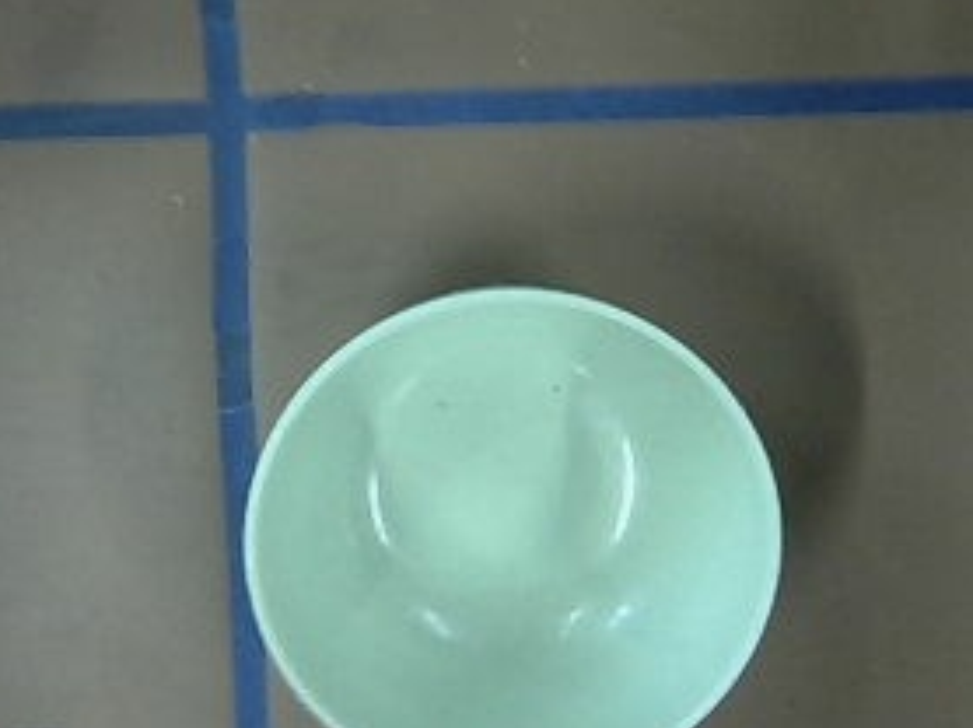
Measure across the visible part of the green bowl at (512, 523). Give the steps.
Physical span ≈ 13.5 cm
Edge pixels: (246, 542), (778, 542)
Apparent span = 778 − 246 = 532 px
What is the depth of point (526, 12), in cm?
44.1
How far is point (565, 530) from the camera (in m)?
0.46
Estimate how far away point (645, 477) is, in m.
0.45
